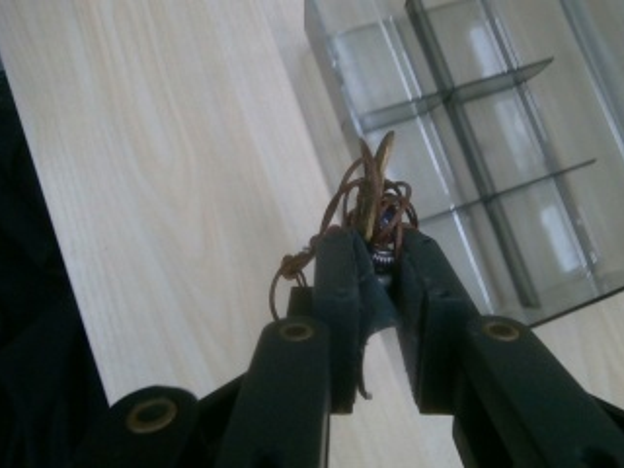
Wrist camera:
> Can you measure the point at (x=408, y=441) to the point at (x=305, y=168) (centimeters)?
15.2cm
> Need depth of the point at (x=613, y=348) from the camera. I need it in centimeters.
22.7cm
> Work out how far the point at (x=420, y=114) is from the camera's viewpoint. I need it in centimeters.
23.3cm
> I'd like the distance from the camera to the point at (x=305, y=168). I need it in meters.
0.230m
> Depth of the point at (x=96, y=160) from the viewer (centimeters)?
22.7cm
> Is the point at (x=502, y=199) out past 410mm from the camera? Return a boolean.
false
